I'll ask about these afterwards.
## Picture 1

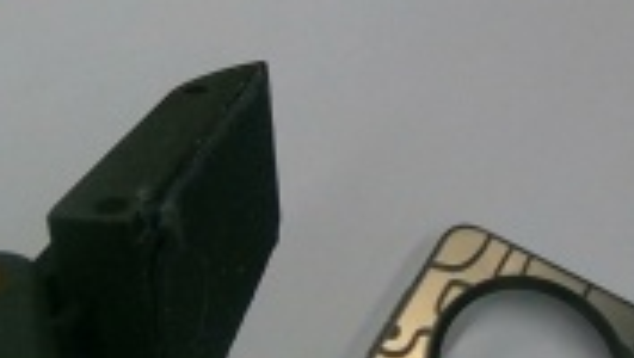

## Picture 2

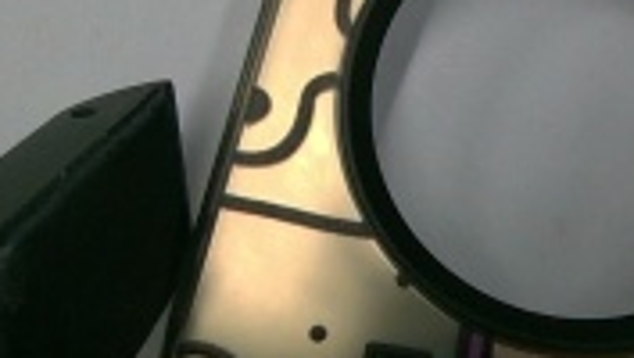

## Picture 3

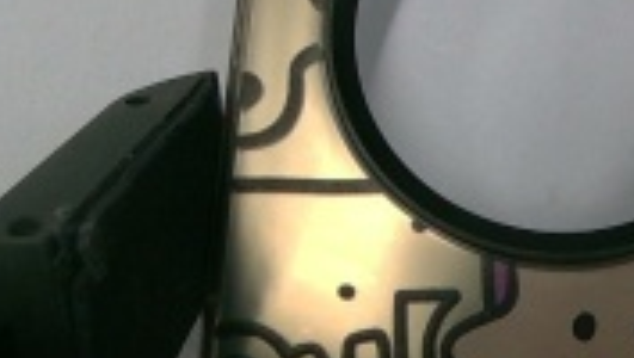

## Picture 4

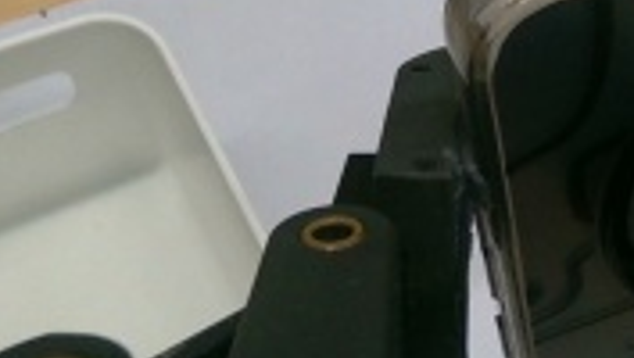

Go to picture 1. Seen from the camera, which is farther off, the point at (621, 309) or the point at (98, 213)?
point at (621, 309)
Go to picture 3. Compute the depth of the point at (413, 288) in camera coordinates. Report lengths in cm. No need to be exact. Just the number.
8
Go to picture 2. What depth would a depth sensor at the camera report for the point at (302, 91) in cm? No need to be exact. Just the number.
9
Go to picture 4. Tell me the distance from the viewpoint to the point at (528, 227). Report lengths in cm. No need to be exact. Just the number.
9
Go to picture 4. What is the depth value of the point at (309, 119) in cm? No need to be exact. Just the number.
36
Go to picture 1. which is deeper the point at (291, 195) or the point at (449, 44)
point at (449, 44)
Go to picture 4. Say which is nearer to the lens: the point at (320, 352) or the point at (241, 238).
point at (320, 352)
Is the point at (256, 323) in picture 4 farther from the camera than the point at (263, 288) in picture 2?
No.
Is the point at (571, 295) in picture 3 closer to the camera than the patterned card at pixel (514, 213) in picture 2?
Yes.
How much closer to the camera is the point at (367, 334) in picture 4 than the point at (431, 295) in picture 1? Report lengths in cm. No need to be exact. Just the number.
16
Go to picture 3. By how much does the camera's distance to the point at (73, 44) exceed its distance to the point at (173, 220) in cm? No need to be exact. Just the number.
4
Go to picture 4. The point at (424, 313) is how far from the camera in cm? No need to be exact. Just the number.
9
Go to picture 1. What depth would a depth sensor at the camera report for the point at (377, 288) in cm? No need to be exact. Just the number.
24
